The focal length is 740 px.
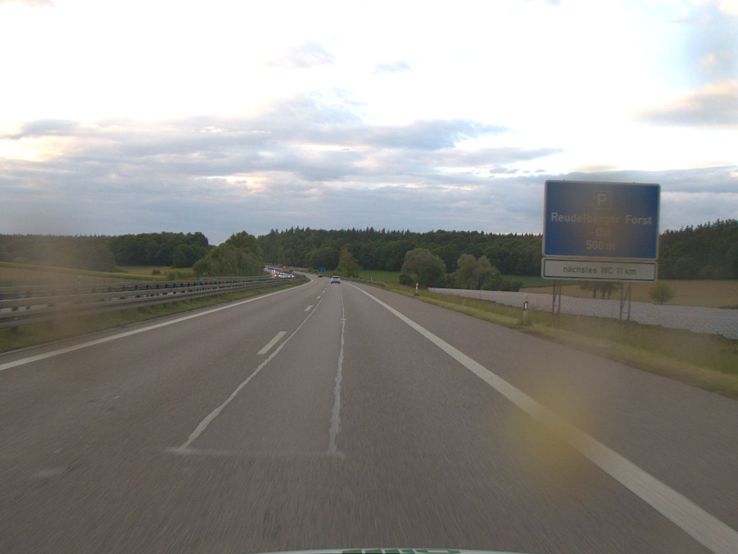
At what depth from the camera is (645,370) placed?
1260cm

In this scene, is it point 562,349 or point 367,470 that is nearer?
point 367,470

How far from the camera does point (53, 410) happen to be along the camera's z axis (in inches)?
326

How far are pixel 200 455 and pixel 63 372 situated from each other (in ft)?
20.0

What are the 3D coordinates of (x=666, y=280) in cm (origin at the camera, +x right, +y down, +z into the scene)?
(950, 10, 2387)

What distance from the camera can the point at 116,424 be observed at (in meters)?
7.48

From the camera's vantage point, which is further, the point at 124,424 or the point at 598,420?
the point at 598,420

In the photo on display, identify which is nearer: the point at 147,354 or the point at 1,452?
the point at 1,452

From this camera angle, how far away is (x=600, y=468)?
239 inches

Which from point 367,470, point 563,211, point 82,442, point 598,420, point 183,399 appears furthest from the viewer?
point 563,211

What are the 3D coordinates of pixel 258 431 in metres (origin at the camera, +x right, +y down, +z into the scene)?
(-1.08, 1.44, 7.27)

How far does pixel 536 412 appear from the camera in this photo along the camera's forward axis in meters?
8.56

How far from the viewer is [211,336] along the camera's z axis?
18.2 m

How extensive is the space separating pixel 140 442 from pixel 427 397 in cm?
387

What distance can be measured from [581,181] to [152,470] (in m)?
22.3

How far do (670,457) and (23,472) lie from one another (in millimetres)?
5304

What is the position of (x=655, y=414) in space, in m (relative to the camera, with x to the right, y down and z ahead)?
(3.23, 1.48, 8.44)

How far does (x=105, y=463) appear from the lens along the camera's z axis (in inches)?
236

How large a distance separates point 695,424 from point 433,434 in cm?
292

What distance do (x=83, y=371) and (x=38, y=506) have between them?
712cm

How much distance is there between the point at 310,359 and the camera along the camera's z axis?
44.6 ft

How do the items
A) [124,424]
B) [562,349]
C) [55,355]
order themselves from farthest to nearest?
[562,349] → [55,355] → [124,424]

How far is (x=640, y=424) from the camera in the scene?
25.5 ft
